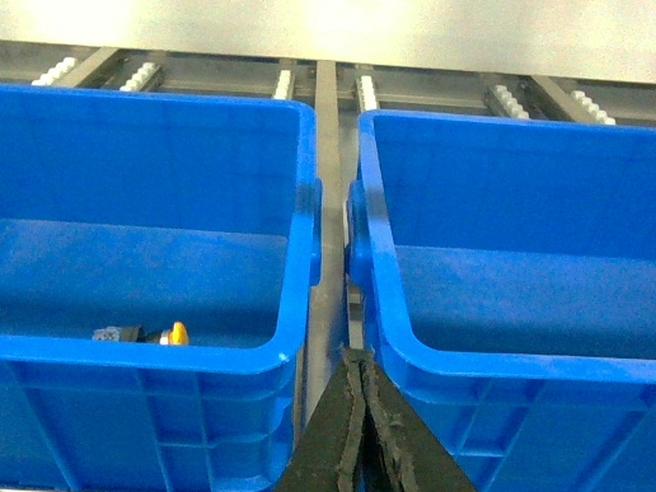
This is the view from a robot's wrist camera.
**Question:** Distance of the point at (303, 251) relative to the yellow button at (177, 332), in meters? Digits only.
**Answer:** 0.161

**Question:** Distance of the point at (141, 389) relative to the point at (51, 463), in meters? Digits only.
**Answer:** 0.108

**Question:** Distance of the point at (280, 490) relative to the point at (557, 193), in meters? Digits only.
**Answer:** 0.548

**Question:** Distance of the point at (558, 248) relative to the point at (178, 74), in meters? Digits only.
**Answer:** 0.836

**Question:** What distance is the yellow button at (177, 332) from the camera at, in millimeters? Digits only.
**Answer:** 412

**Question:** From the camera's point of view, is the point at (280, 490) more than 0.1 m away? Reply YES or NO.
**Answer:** NO

